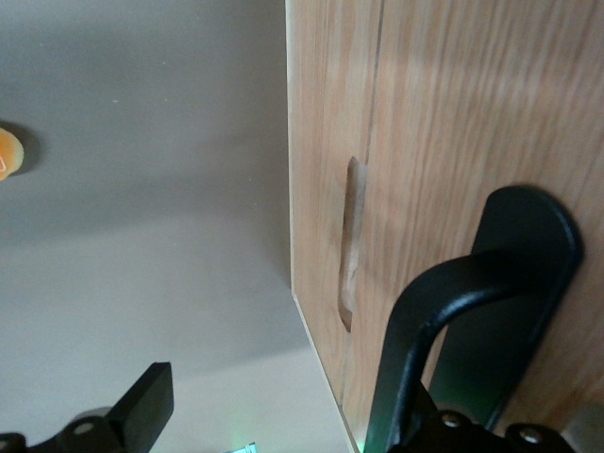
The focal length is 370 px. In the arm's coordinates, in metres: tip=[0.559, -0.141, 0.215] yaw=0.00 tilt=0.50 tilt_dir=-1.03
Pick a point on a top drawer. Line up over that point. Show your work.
Top drawer: pixel (491, 142)
Where the gripper would land: (226, 165)
Gap right in the image: about 0.063 m
Gap up in the image: about 0.097 m
Image right, in the arm's axes = (cos(yaw), sin(yaw)) = (cos(0.00), sin(0.00)) = (1.000, 0.000)
Image up, in the arm's axes = (-sin(yaw), cos(yaw)) = (0.000, 1.000)
Move = gap right * image right + gap up * image up = 0.063 * (1.000, 0.000) + 0.097 * (0.000, 1.000) = (0.063, 0.097) m
Goal = tip + move = (0.559, -0.141) + (0.063, 0.097) = (0.622, -0.044) m
Distance to move = sqrt(0.063^2 + 0.097^2) = 0.116 m
Lined up already (within 0.02 m)? 0.116 >= 0.02, so no
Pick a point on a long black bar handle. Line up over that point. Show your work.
Long black bar handle: pixel (417, 323)
Where the gripper would land: (226, 165)
Gap right in the image: about 0.030 m
Gap up in the image: about 0.060 m (measured in the arm's xy plane; from this camera angle, the point appears below the landing spot)
Image right, in the arm's axes = (cos(yaw), sin(yaw)) = (cos(0.00), sin(0.00)) = (1.000, 0.000)
Image up, in the arm's axes = (-sin(yaw), cos(yaw)) = (0.000, 1.000)
Move = gap right * image right + gap up * image up = 0.030 * (1.000, 0.000) + 0.060 * (0.000, 1.000) = (0.030, 0.060) m
Goal = tip + move = (0.559, -0.141) + (0.030, 0.060) = (0.589, -0.081) m
Distance to move = sqrt(0.030^2 + 0.060^2) = 0.067 m
Lined up already (within 0.02 m)? 0.067 >= 0.02, so no
